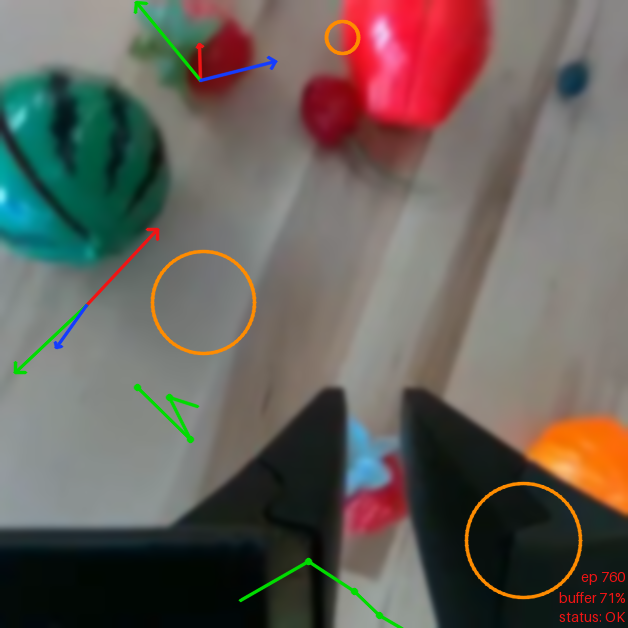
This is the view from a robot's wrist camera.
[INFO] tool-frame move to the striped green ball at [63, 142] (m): 0.085 left, 0.048 up, 0.066 forward
